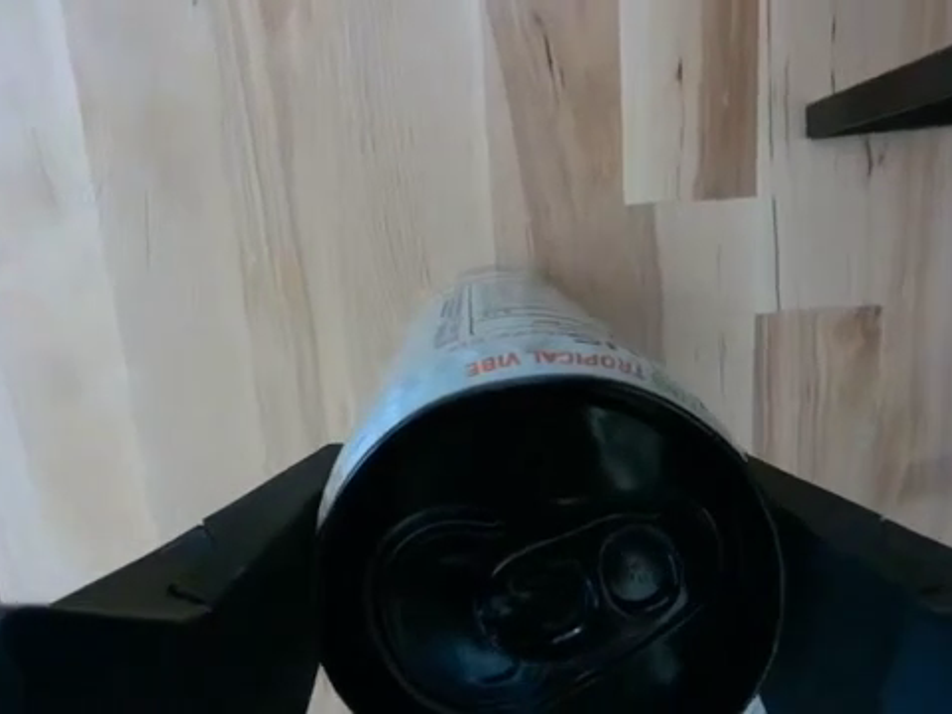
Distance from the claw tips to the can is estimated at 0.035 m.
